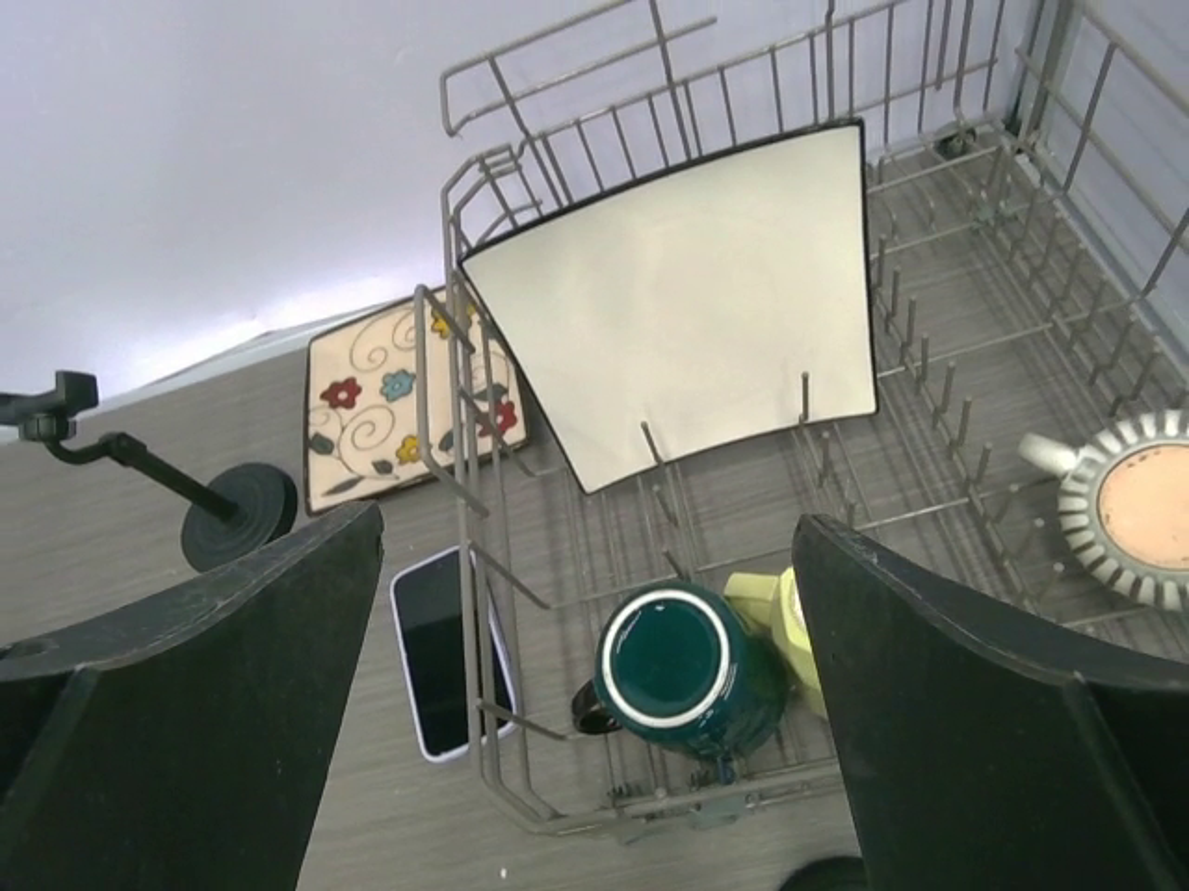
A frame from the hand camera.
If the camera were centred on the green mug and should pan to centre the phone, which pan direction would be an error, right or left?
[1] right
[2] left
Answer:
1
If the phone gets picked up only if it is not closer to the camera than the green mug, does the phone get picked up?
[1] no
[2] yes
Answer:
2
From the point of view of a person staring straight into this camera, is the stand at [246, 509] toward their right or left?
[1] right
[2] left
Answer:
1
After rotating this photo by 360 degrees, is the green mug to the right or left of the phone?
[1] right
[2] left
Answer:
1
Were both items moved onto the same ray from the camera without changing their distances, which would be the occluder, the green mug or the phone?
[1] the phone
[2] the green mug
Answer:
2
